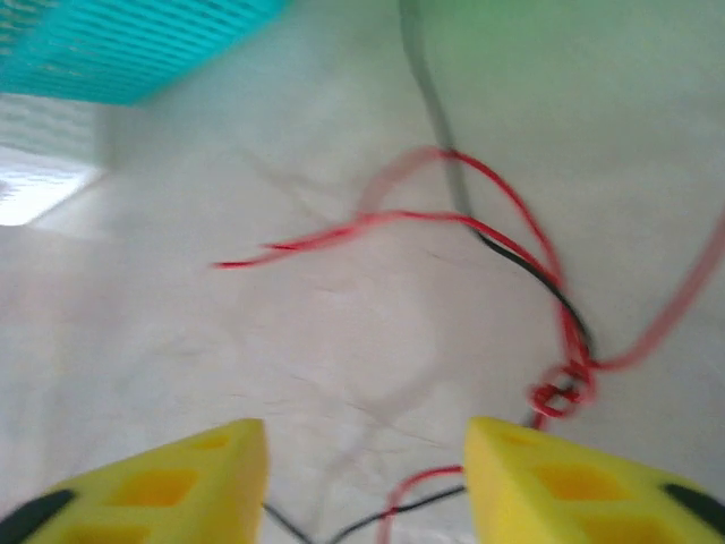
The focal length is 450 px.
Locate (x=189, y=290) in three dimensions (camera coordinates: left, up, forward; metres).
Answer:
(0.116, -0.012, 0.308)

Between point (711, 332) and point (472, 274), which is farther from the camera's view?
point (472, 274)

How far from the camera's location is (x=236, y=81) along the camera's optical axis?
0.298 meters

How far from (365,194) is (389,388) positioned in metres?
0.098

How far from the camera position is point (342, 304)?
0.232m

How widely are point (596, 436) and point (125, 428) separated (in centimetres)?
32.7

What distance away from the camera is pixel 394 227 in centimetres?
21.8

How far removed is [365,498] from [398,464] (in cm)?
2.7

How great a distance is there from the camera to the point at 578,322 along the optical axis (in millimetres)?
168

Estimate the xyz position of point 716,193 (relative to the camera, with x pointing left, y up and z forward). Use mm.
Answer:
(-121, 27, 148)

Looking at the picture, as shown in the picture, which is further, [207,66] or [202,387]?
[207,66]

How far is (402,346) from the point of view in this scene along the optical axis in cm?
21.0

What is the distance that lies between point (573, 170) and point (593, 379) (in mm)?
80

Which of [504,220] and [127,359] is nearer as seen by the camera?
[504,220]

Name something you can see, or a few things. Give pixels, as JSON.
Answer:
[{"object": "red cable", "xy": [510, 215]}]

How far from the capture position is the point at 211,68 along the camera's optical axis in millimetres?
315

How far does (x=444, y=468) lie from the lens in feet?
0.635

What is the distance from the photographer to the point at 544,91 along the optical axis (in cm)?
18.3
